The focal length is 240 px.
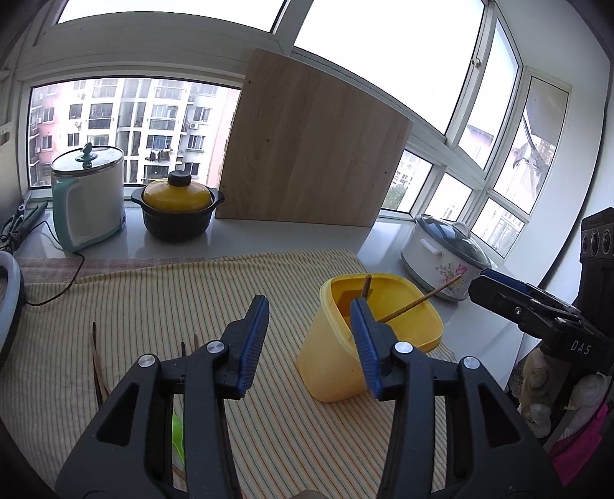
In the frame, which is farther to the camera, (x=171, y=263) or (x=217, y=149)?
(x=217, y=149)

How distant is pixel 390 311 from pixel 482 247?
1607mm

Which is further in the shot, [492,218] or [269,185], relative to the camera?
[492,218]

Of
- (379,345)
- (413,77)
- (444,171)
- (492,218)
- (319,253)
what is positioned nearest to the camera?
(379,345)

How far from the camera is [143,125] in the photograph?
1.372 feet

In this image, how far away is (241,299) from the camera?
362 millimetres

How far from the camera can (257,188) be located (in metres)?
0.557

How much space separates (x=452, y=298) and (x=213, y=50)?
0.826m

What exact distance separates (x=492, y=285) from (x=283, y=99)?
520 mm

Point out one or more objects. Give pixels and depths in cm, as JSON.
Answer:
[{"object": "striped beige cloth", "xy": [154, 298], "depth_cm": 29.1}]

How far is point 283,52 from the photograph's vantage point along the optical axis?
1.363 feet

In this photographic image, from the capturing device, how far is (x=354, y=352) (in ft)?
0.596

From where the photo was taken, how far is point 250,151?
497mm

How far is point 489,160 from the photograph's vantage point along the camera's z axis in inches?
48.98

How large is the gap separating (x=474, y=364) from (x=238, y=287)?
1.198ft

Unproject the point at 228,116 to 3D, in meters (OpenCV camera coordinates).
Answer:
(-0.200, -0.317, 0.510)

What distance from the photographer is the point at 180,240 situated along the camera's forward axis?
1.378ft

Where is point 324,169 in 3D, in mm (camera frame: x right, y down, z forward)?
(44, -196, 618)
